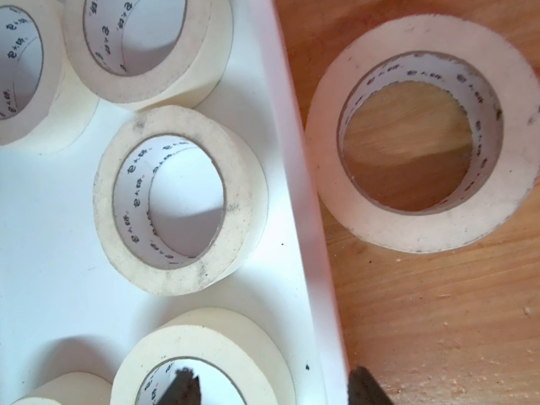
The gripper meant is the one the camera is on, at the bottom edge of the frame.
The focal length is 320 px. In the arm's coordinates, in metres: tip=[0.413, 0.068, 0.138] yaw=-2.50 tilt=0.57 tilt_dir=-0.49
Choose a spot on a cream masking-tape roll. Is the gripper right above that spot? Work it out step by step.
Cream masking-tape roll: pixel (439, 51)
Where the gripper would land: (321, 298)
Gap right in the image ≈ 0.065 m
Gap up in the image ≈ 0.131 m
Image right, in the arm's axes = (cos(yaw), sin(yaw)) = (cos(-2.50), sin(-2.50)) = (-0.801, -0.598)
Image up, in the arm's axes = (-sin(yaw), cos(yaw)) = (0.598, -0.801)
Move = gap right × image right + gap up × image up = 0.065 × (-0.801, -0.598) + 0.131 × (0.598, -0.801) = (0.026, -0.144) m
Target = tip + move = (0.413, 0.068) + (0.026, -0.144) = (0.439, -0.076) m
Distance to move = √(0.026² + (-0.144)²) = 0.146 m
Lined up (within 0.02 m)? 0.146 ≥ 0.02, so no
